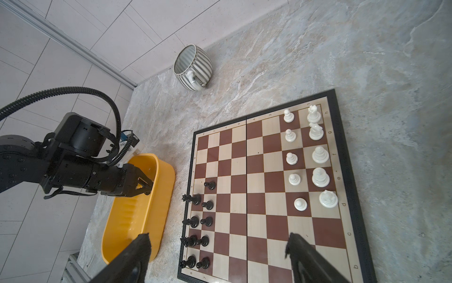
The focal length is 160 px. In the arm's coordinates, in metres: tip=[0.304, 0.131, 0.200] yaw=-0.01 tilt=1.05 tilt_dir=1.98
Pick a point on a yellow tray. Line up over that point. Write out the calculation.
Yellow tray: at (137, 216)
Where the gripper would land: (288, 237)
Offset right in the image ≈ -0.401 m
Offset up in the image ≈ 0.050 m
Image right, in the arm's axes = (cos(yaw), sin(yaw)) = (cos(-0.01), sin(-0.01)) = (1.000, -0.010)
Image up, in the arm's axes = (-sin(yaw), cos(yaw)) = (0.010, 1.000)
Move = offset right × image right + offset up × image up = -0.401 × (1.000, -0.010) + 0.050 × (0.010, 1.000) = (-0.401, 0.054) m
New position = tip + move = (0.304, 0.131) + (-0.401, 0.054) = (-0.097, 0.185) m
Length of the move = √((-0.401)² + 0.054²) = 0.405 m
Lined up to begin with (within 0.02 m)? 0.405 ≥ 0.02, so no
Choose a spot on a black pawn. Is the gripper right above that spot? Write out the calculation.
Black pawn: at (207, 204)
Where the gripper would land: (288, 237)
Offset right in the image ≈ -0.127 m
Offset up in the image ≈ 0.052 m
Image right, in the arm's axes = (cos(yaw), sin(yaw)) = (cos(-0.01), sin(-0.01)) = (1.000, -0.010)
Image up, in the arm's axes = (-sin(yaw), cos(yaw)) = (0.010, 1.000)
Move = offset right × image right + offset up × image up = -0.127 × (1.000, -0.010) + 0.052 × (0.010, 1.000) = (-0.126, 0.053) m
New position = tip + move = (0.304, 0.131) + (-0.126, 0.053) = (0.178, 0.184) m
Length of the move = √((-0.126)² + 0.053²) = 0.137 m
Lined up (within 0.02 m)? 0.137 ≥ 0.02, so no
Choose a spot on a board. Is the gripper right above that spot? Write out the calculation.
Board: at (240, 149)
Where the gripper would land: (288, 237)
Offset right in the image ≈ -0.056 m
Offset up in the image ≈ 0.141 m
Image right, in the arm's axes = (cos(yaw), sin(yaw)) = (cos(-0.01), sin(-0.01)) = (1.000, -0.010)
Image up, in the arm's axes = (-sin(yaw), cos(yaw)) = (0.010, 1.000)
Move = offset right × image right + offset up × image up = -0.056 × (1.000, -0.010) + 0.141 × (0.010, 1.000) = (-0.055, 0.142) m
New position = tip + move = (0.304, 0.131) + (-0.055, 0.142) = (0.249, 0.273) m
Length of the move = √((-0.055)² + 0.142²) = 0.152 m
Lined up (within 0.02 m)? 0.152 ≥ 0.02, so no
